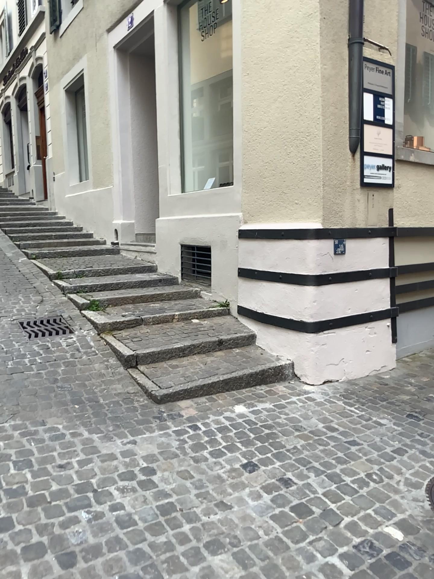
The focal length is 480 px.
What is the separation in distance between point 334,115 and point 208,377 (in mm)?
2185

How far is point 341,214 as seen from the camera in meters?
3.76

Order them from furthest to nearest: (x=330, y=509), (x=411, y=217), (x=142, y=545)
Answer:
(x=411, y=217) > (x=330, y=509) > (x=142, y=545)

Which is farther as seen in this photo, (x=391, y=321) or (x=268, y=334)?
(x=391, y=321)

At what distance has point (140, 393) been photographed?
10.7ft

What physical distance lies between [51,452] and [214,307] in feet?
8.23

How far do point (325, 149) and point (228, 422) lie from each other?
2.12m

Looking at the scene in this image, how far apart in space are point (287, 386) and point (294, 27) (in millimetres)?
2740

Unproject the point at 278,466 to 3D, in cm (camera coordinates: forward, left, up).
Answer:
(254, -33, -97)

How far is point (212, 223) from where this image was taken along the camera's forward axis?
4879 millimetres

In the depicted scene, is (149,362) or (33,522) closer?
(33,522)

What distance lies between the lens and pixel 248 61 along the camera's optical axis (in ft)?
13.9

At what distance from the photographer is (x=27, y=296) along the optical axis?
15.8ft

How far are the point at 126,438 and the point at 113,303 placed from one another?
218 cm

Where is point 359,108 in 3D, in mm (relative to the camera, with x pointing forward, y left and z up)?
(3826, -1143, 1391)

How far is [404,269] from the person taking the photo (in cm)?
453

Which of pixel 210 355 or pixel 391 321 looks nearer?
pixel 210 355

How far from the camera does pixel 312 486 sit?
7.81 ft

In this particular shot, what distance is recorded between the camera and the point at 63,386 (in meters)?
3.18

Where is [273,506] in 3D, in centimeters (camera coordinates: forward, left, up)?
(221, -26, -103)

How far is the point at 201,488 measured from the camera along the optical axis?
2.31 metres

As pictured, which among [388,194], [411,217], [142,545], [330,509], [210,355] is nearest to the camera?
[142,545]

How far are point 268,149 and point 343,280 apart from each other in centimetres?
128
